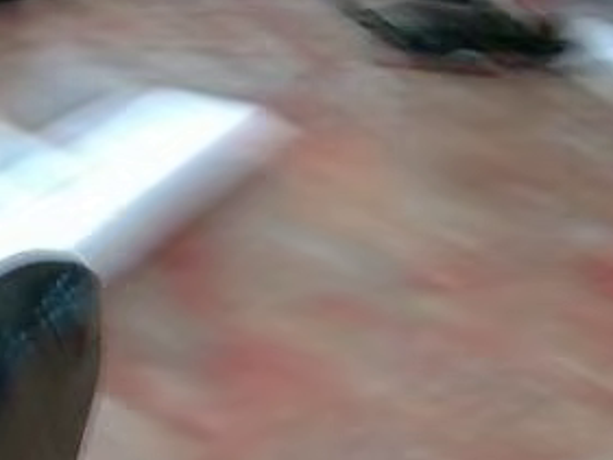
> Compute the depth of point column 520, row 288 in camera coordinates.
40.1 centimetres
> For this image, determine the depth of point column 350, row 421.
30.1 centimetres
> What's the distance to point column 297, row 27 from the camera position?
89.0 centimetres
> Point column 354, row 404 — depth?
31.1 centimetres
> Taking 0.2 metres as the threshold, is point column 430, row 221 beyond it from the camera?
yes
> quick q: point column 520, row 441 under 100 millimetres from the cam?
no
